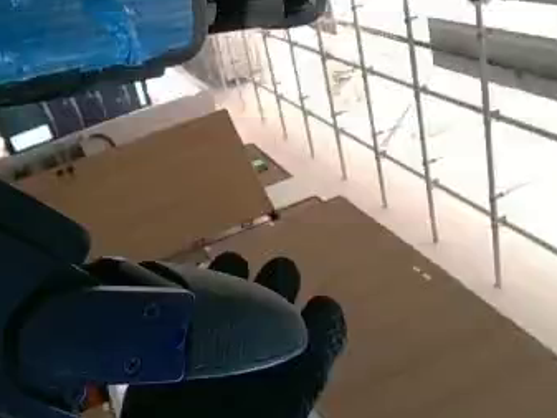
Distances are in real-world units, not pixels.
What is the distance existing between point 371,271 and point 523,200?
95.5 centimetres

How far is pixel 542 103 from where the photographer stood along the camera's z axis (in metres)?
3.20

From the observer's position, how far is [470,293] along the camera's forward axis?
118.38 inches

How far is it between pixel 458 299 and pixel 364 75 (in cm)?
193.8

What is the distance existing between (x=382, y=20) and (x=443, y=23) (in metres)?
0.56

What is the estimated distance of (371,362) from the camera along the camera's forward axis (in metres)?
2.71

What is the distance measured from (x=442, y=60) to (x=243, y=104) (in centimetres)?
234.4

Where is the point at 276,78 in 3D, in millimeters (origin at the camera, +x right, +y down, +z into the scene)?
(-21, -1090, 5387)

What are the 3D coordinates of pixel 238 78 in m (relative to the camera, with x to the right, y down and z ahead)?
(-0.354, -1.146, 5.634)

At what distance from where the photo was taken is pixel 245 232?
3665 mm

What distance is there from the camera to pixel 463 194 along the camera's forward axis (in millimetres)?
3919

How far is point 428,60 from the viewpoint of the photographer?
3833mm

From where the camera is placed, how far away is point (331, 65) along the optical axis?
475.3 cm

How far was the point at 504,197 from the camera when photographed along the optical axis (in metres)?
3.67

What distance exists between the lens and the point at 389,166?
4.48 meters

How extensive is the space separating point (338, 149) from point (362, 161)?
22.9 centimetres

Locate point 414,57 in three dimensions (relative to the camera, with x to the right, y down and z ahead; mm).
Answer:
(787, -897, 3870)
